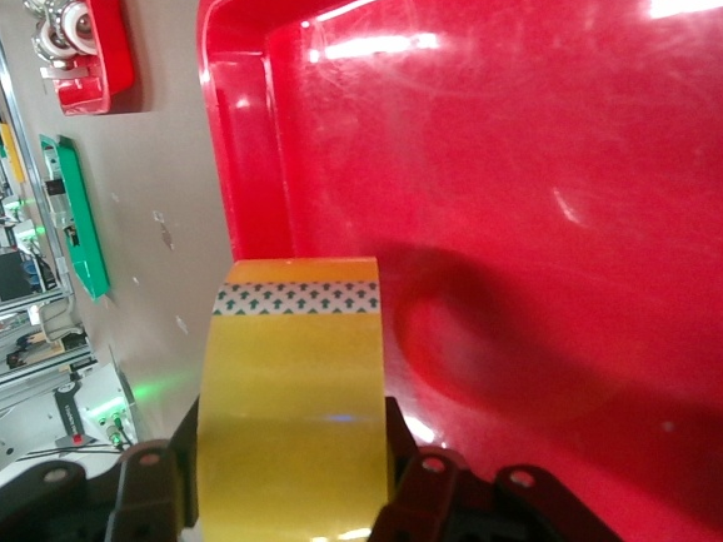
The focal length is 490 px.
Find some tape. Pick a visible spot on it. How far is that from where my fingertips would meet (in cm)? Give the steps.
Where the fingertips would meet: at (301, 419), depth ≈ 16.4 cm
Tape: at (293, 413), depth ≈ 11.0 cm
Ahead = object depth − fingertip depth = 11.0 − 16.4 = -5.4 cm
Right of the fingertips ≈ 0.2 cm
Down from the fingertips ≈ -2.1 cm
Straight-line distance = √(ahead² + right² + down²) = √((-5.4)² + 0.2² + (-2.1)²) = 5.8 cm
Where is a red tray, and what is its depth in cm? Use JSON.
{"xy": [495, 119], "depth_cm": 15.3}
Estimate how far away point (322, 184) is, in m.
0.244
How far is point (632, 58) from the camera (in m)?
0.117
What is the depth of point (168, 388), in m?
0.749
